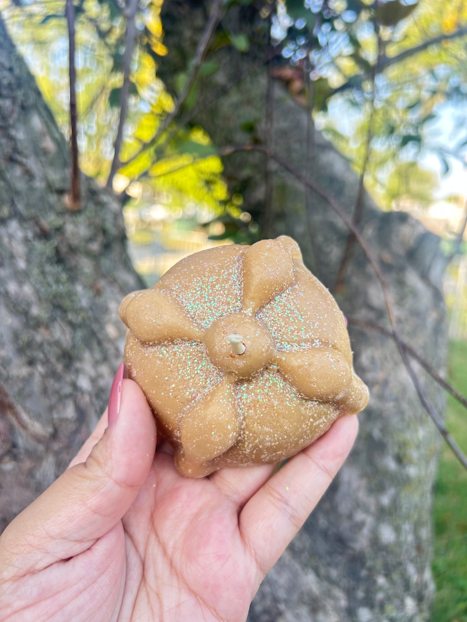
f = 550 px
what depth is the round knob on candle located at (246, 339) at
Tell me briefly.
Somewhere near 6.7 inches.
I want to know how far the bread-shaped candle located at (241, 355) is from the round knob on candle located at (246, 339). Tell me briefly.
Somewhere around 0.2 inches.
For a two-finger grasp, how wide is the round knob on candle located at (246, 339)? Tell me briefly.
About 0.9 inches.
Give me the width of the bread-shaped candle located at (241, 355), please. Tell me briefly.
Around 2.9 inches across.
